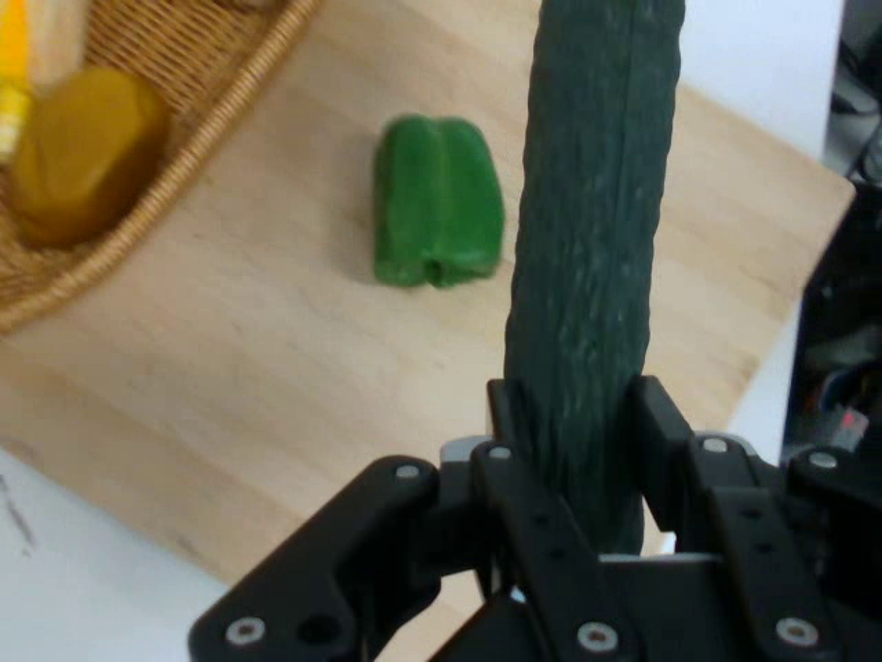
Question: Which direction, left or right, would you tug the woven basket @ column 210, row 54 to get it nearer the middle of the image?
Answer: right

Question: If this photo were placed immediately to the left of another photo, would the woven basket @ column 210, row 54 be closer to the join than to this photo's outer edge?
Answer: no

